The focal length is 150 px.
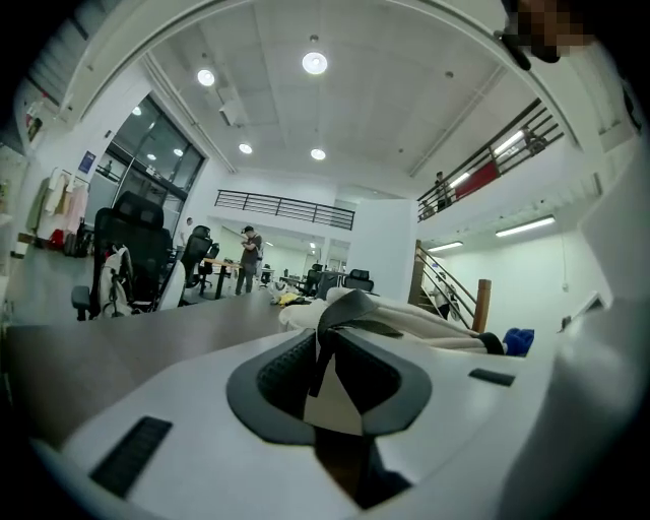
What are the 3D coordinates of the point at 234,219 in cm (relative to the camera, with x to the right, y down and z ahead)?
(-364.5, -138.2, 551.1)

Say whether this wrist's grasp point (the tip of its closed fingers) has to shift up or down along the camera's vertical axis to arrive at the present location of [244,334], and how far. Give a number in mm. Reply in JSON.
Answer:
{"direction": "down", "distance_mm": 150}

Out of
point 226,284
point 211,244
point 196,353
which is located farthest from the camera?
point 226,284

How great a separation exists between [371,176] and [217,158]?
6.377 meters

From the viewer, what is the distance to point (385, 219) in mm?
2374

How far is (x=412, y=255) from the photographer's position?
1.612m

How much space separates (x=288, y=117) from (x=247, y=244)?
14.570 ft

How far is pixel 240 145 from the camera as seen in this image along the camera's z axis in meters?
4.450

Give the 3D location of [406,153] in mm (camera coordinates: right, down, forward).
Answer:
(3015, -3741, 4690)

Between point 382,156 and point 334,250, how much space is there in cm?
412.0

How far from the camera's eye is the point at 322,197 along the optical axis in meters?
5.944

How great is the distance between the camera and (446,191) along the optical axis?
3154 millimetres

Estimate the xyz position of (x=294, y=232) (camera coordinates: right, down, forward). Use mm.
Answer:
(-1182, -845, 5649)

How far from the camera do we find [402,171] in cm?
551.7

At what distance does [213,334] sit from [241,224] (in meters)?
6.555

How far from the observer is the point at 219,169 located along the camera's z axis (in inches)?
204.79

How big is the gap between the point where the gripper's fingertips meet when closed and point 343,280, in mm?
2747

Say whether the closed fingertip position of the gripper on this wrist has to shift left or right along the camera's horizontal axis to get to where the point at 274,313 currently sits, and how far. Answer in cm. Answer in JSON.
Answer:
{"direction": "left", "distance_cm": 21.1}

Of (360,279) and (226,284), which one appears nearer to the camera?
(360,279)

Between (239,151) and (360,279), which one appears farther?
(239,151)

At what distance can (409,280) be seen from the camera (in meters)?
1.567

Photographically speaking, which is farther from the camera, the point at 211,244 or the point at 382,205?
the point at 382,205

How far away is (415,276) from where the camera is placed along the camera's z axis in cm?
162.4

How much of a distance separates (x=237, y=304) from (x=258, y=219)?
5.720m

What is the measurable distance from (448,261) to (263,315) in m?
5.203

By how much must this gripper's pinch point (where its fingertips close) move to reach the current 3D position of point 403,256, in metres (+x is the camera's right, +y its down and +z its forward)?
(0.911, -0.030, 1.575)

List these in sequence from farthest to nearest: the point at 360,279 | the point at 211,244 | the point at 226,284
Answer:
the point at 226,284, the point at 360,279, the point at 211,244
